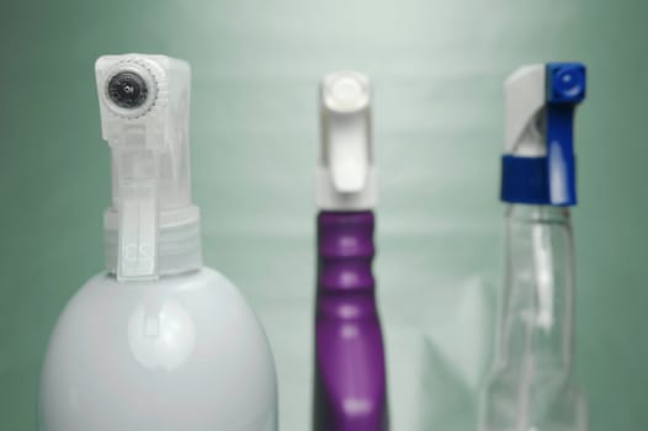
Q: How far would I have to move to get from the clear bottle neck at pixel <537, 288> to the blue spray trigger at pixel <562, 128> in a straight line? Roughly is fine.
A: Approximately 8 cm.
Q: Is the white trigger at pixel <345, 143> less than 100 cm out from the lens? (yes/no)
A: Yes.
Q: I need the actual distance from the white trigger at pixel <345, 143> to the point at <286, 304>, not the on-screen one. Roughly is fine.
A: Approximately 14 cm.
